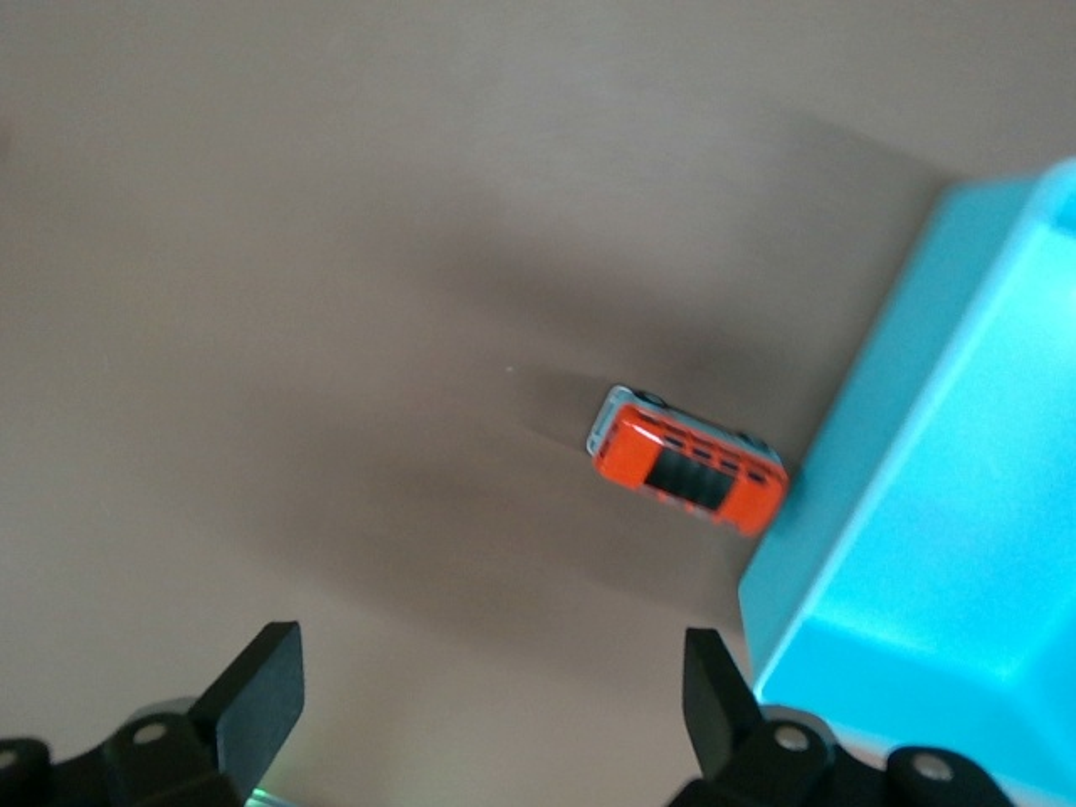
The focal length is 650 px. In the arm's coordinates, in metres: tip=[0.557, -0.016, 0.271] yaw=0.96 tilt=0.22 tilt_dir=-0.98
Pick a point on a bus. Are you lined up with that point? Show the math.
Bus: pixel (690, 474)
Spot straight below the gripper: (553, 367)
Error right in the image ~ 0.082 m
Error up in the image ~ -0.050 m
Image right, in the arm's axes = (cos(yaw), sin(yaw)) = (cos(0.96), sin(0.96)) = (0.574, 0.819)
Image up, in the arm's axes = (-sin(yaw), cos(yaw)) = (-0.819, 0.574)
Move = error right * image right + error up * image up = 0.082 * (0.574, 0.819) + (-0.050) * (-0.819, 0.574) = (0.088, 0.038) m
Goal = tip + move = (0.557, -0.016) + (0.088, 0.038) = (0.645, 0.022) m
Length of the move = sqrt(0.088**2 + 0.038**2) = 0.096 m
Lined up (within 0.02 m)? 0.096 >= 0.02, so no
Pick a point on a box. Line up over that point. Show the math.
Box: pixel (942, 505)
Spot straight below the gripper: (553, 367)
Error right in the image ~ 0.259 m
Error up in the image ~ -0.092 m
Image right, in the arm's axes = (cos(yaw), sin(yaw)) = (cos(0.96), sin(0.96)) = (0.574, 0.819)
Image up, in the arm's axes = (-sin(yaw), cos(yaw)) = (-0.819, 0.574)
Move = error right * image right + error up * image up = 0.259 * (0.574, 0.819) + (-0.092) * (-0.819, 0.574) = (0.224, 0.159) m
Goal = tip + move = (0.557, -0.016) + (0.224, 0.159) = (0.781, 0.143) m
Length of the move = sqrt(0.224**2 + 0.159**2) = 0.275 m
Lined up already (within 0.02 m)? 0.275 >= 0.02, so no
